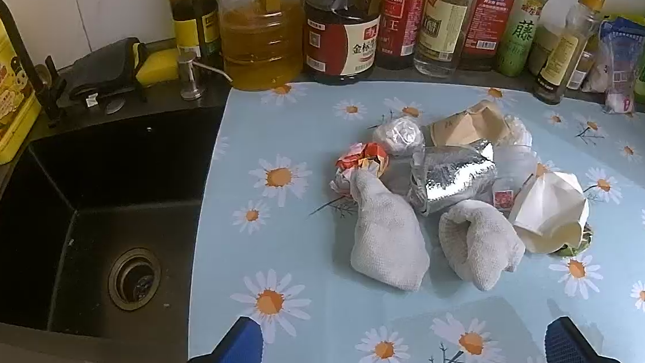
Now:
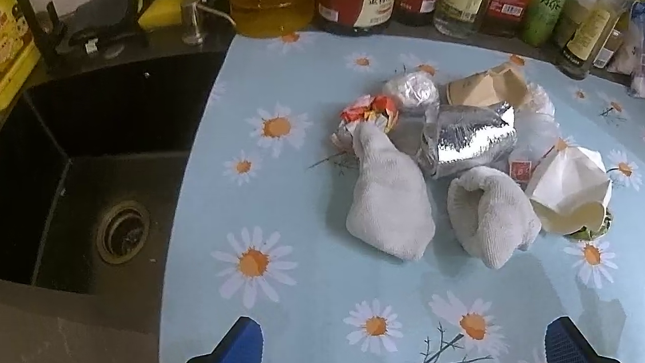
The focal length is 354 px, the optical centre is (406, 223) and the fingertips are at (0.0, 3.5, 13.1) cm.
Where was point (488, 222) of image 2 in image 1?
[476, 250]
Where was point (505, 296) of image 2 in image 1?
[498, 314]
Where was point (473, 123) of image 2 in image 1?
[456, 162]
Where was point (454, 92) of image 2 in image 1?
[437, 133]
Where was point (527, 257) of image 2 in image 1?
[514, 278]
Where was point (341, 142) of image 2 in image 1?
[340, 188]
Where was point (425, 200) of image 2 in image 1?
[419, 235]
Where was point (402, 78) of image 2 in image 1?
[389, 124]
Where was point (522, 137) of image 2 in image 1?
[502, 169]
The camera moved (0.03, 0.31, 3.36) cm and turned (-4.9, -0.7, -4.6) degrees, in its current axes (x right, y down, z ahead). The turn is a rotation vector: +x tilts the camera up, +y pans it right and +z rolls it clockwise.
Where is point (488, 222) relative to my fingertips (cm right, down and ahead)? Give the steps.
In image 1: (476, 250)
Lens distortion: small
With the camera's turn undone = (476, 250) rotated by (4.9, 0.7, 4.6) degrees = (479, 225)
Parallax in x = 479 - 488 = -9 px, too small to triangulate
Estimated depth ≈ 24.4 cm
Right of the camera ≈ 5.8 cm
Down from the camera ≈ 0.0 cm
Offset = (right, down, depth) - fingertips = (5.8, 0.0, 24.4) - (0.0, 3.5, 13.1) = (5.8, -3.5, 11.3) cm
Between the fingers? no
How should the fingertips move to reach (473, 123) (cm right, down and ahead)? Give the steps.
In image 1: (456, 162)
Lens distortion: too large to triangulate
Estimated depth ≈ 28.1 cm
Right of the camera ≈ 5.6 cm
Down from the camera ≈ -8.2 cm
Offset = (right, down, depth) - fingertips = (5.6, -8.2, 28.1) - (0.0, 3.5, 13.1) = (5.6, -11.7, 15.0) cm
Between the fingers? no
